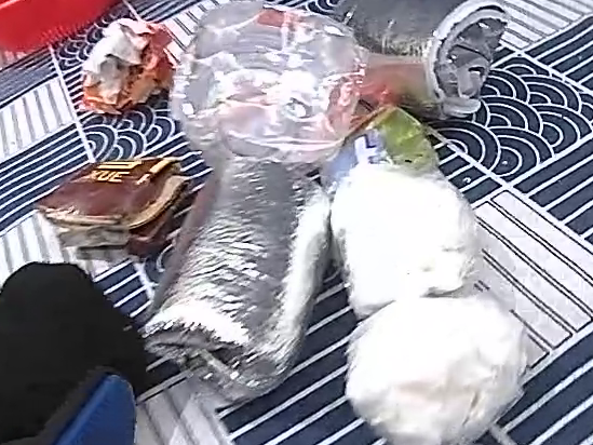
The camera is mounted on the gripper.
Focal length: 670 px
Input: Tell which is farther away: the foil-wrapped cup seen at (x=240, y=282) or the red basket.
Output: the red basket
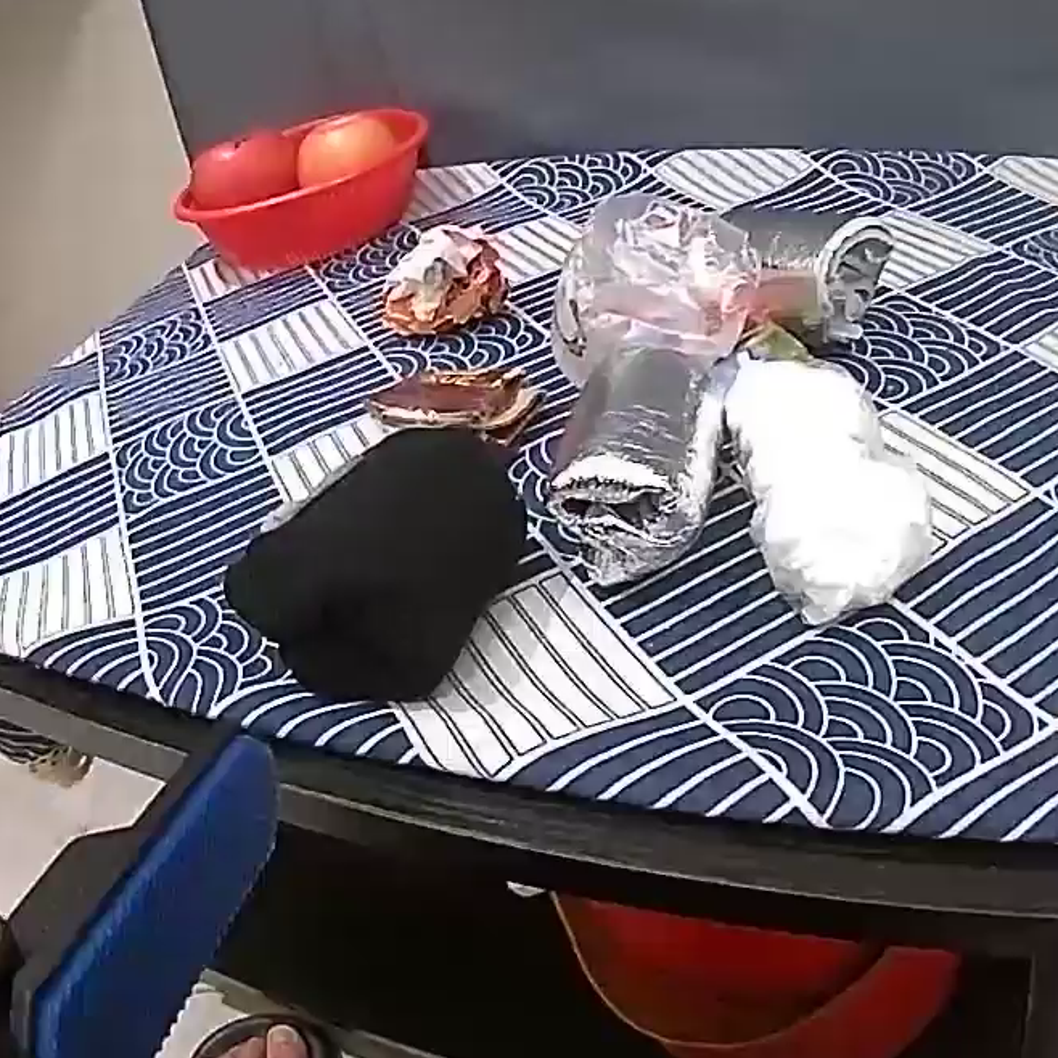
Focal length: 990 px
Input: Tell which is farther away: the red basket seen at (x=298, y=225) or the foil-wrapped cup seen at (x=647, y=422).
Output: the red basket
